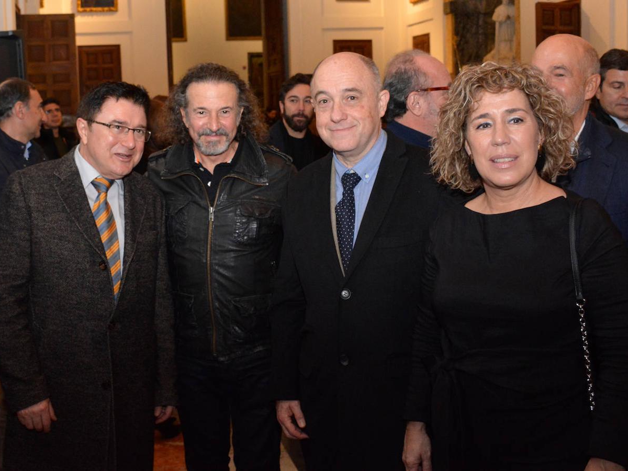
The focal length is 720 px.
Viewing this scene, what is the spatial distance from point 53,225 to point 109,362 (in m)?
0.58

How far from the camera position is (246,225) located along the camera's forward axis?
3041mm

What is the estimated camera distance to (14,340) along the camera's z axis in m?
2.67

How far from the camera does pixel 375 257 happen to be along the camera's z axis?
101 inches

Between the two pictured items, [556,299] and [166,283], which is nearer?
[556,299]

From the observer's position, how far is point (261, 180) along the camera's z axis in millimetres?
3120

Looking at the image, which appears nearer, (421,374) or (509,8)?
(421,374)

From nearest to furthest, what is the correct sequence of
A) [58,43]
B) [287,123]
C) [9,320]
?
[9,320]
[287,123]
[58,43]

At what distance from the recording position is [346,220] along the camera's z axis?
2.69 metres

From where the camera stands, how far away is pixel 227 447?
323cm

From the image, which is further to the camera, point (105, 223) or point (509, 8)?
point (509, 8)

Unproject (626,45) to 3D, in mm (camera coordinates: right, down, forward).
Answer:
(4112, -2499, 9508)

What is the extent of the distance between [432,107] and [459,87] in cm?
137

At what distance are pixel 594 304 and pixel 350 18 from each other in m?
14.5

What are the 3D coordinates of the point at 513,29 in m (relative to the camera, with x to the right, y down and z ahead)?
(3.42, -3.53, 12.32)

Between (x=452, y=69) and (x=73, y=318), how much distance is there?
40.5 ft

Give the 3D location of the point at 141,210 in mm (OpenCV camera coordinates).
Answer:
(-713, -105, 2942)

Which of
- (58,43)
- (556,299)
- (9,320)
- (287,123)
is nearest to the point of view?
(556,299)

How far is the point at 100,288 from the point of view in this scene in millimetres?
2754

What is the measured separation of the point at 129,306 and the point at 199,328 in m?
0.35

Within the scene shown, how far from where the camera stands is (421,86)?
374 centimetres

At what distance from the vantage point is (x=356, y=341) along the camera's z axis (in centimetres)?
257

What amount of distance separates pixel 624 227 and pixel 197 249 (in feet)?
5.69
